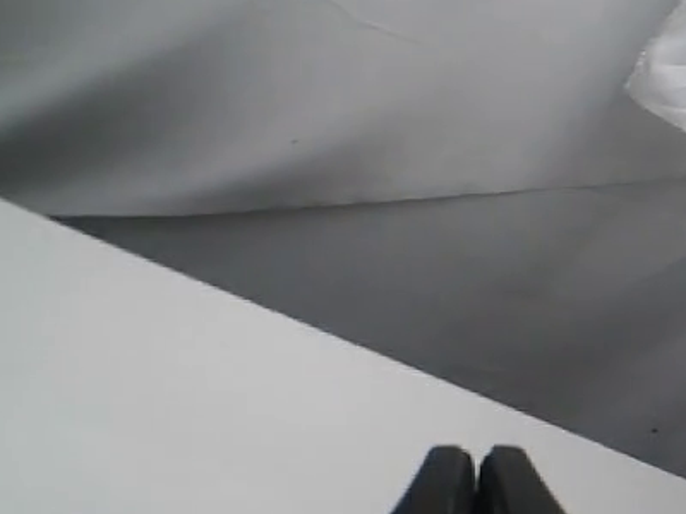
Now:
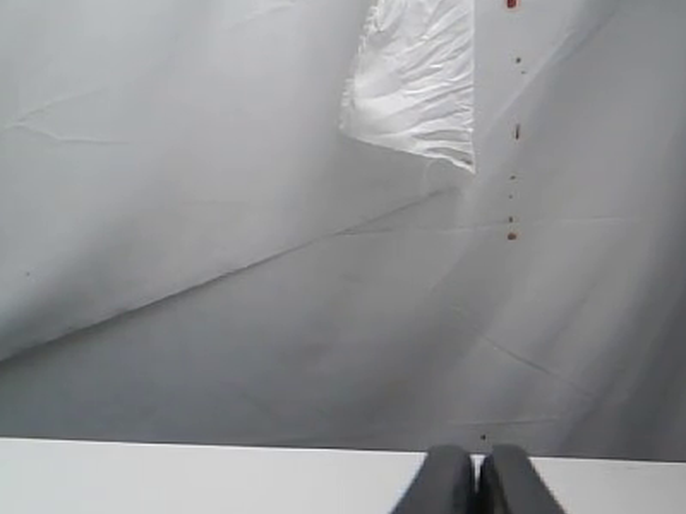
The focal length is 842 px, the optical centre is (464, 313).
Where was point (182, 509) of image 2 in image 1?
[373, 427]
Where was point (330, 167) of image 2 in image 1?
[598, 120]
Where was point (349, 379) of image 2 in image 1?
[545, 330]
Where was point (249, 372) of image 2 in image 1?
[455, 293]
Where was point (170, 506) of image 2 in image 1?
[364, 420]
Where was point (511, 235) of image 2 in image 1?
out of view
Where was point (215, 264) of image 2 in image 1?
[457, 183]
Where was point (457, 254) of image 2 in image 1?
out of view
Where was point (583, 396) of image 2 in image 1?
out of view
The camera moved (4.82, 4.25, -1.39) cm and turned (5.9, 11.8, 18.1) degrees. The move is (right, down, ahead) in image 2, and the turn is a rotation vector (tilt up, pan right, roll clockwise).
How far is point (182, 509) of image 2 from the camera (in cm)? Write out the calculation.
Same point in image 1: (373, 427)
Lens distortion: small
Corrected for the turn = (373, 427) rotated by (-5.9, -11.8, -18.1) degrees = (247, 575)
Disparity in y = 575 − 509 = 66 px
Pixels from centre = 575 − 313 = 262 px
Depth = (focal length × move down − pixels from centre × move ahead) / disparity = (842 × 4.25 − 262 × (-1.39)) / 66 = (3578.5 − (-364.18)) / 66 = 3942.68 / 66 = 59.7 cm
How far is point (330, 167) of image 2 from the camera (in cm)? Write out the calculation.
Same point in image 1: (598, 120)
Lens distortion: small
Corrected for the turn = (598, 120) rotated by (-5.9, -11.8, -18.1) degrees = (374, 205)
Disparity in x = 374 − 330 = 44 px
Pixels from centre = 374 − 464 = -90 px
Depth = (focal length × move right − pixels from centre × move ahead) / disparity = (842 × 4.82 − (-90) × (-1.39)) / 44 = (4058.44 − 125.1) / 44 = 3933.34 / 44 = 89.4 cm
